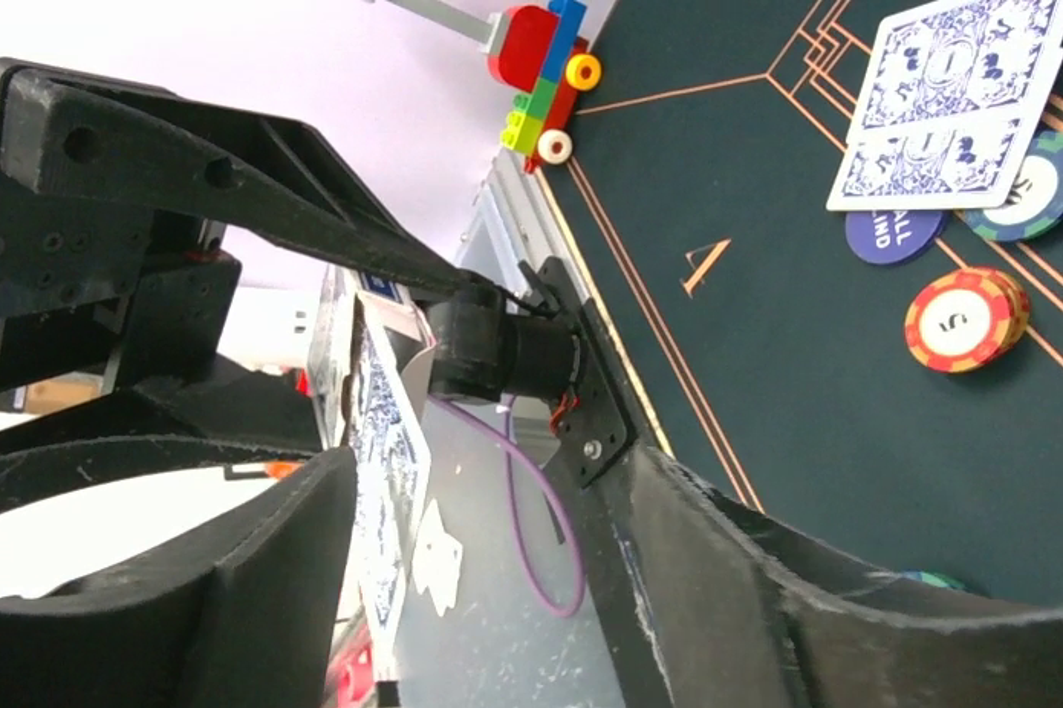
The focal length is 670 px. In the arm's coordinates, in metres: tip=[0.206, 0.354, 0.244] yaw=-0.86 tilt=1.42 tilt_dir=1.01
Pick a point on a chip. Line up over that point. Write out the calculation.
Chip: pixel (1048, 190)
Where the gripper would land: (491, 493)
Error right in the image: about 0.054 m
Error up in the image: about 0.127 m
Image right, in the arm's axes = (cos(yaw), sin(yaw)) = (cos(-0.86), sin(-0.86)) = (0.652, -0.758)
Image up, in the arm's axes = (-sin(yaw), cos(yaw)) = (0.758, 0.652)
Move = error right * image right + error up * image up = 0.054 * (0.652, -0.758) + 0.127 * (0.758, 0.652) = (0.131, 0.042) m
Goal = tip + move = (0.206, 0.354) + (0.131, 0.042) = (0.337, 0.396) m
Length of the move = sqrt(0.131^2 + 0.042^2) = 0.138 m
Lined up before the move (within 0.02 m)? 0.138 >= 0.02, so no
